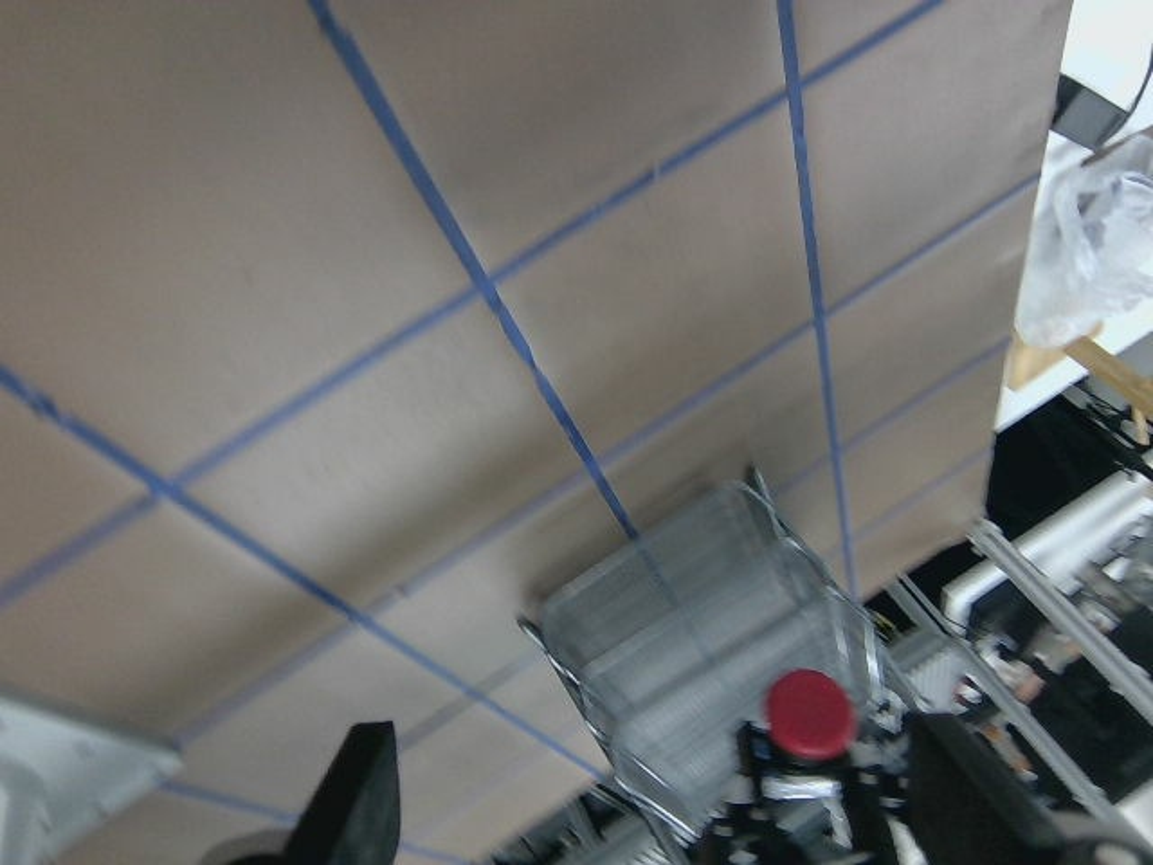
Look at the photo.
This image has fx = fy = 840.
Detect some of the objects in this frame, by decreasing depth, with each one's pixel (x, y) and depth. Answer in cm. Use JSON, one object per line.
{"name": "wooden block", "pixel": [1024, 363], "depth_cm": 111.9}
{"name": "clear plastic bag", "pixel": [1090, 260], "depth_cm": 90.2}

